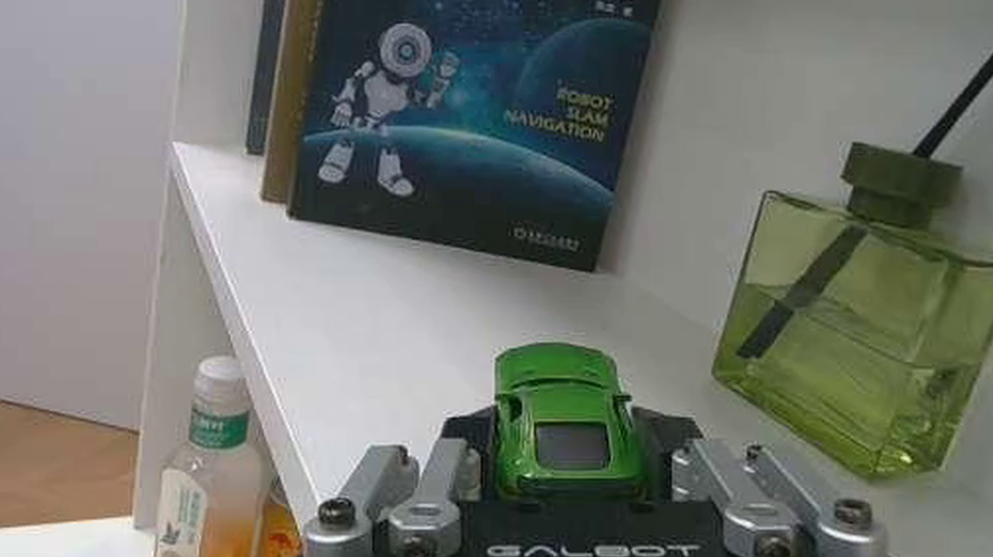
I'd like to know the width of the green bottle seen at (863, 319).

0.098m

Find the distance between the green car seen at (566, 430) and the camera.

0.191m

